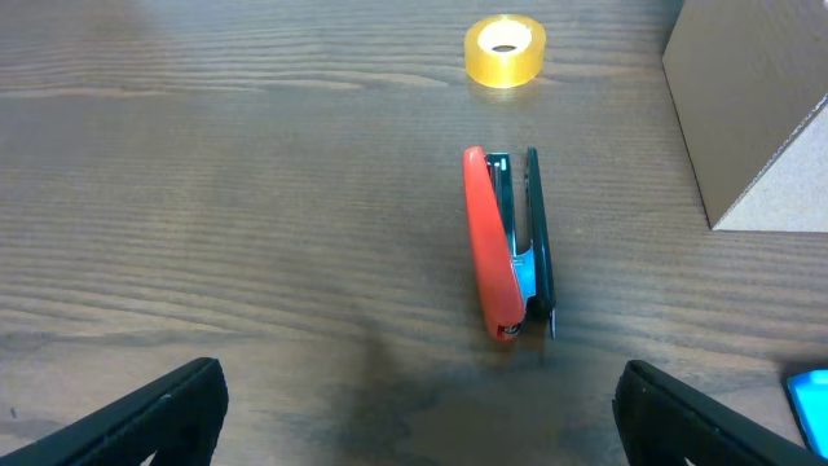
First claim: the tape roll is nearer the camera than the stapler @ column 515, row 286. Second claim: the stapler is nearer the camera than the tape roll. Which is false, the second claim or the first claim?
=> the first claim
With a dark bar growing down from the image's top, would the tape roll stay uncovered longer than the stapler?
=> no
